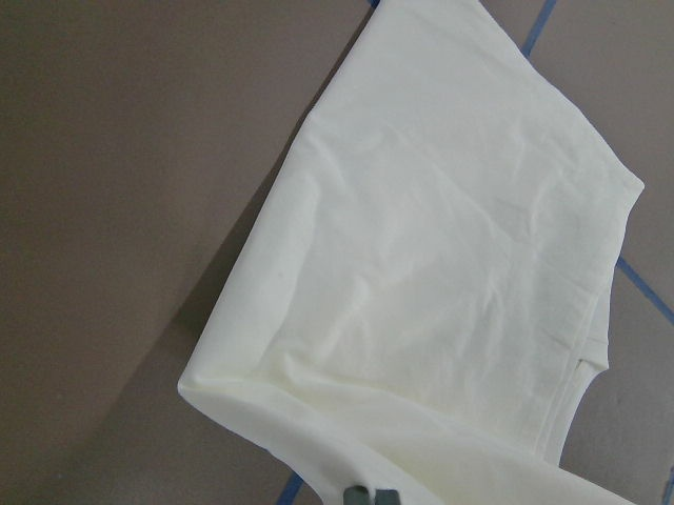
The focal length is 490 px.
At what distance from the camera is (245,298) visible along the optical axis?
29.1 cm

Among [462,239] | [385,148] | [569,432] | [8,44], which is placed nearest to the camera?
[8,44]

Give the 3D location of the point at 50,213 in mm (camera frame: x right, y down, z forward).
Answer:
(-147, -22, 250)

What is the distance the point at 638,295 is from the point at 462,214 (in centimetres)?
23.0

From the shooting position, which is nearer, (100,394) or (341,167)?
(100,394)

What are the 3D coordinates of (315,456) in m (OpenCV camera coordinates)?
(-0.007, 0.065, 0.157)

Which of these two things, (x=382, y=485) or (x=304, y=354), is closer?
(x=382, y=485)

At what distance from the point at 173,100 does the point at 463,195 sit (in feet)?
0.71

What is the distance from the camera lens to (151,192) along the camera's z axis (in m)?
0.27

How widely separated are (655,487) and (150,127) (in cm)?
56.3

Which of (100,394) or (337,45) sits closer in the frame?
(100,394)

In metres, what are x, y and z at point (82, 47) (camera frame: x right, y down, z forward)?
(-0.135, -0.110, 0.258)

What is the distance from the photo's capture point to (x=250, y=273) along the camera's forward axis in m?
0.29

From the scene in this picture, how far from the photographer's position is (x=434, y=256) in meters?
0.36

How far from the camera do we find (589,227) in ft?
1.41

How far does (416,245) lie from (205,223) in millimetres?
151

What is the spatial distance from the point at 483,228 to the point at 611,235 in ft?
0.46

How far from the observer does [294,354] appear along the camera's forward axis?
0.30 meters

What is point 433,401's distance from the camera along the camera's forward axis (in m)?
0.36

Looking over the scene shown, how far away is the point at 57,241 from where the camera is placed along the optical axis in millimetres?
251

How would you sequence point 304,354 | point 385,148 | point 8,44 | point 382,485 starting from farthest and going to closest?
point 385,148 > point 304,354 > point 8,44 > point 382,485

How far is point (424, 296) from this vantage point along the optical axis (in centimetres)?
35.8

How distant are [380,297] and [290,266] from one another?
7.1cm
